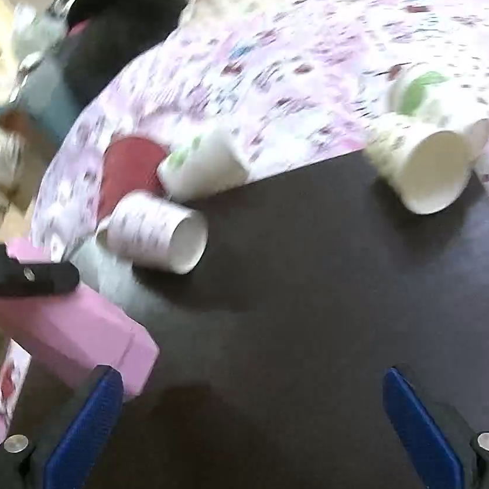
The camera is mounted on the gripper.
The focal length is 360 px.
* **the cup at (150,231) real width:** 6 cm
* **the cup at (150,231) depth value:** 30 cm
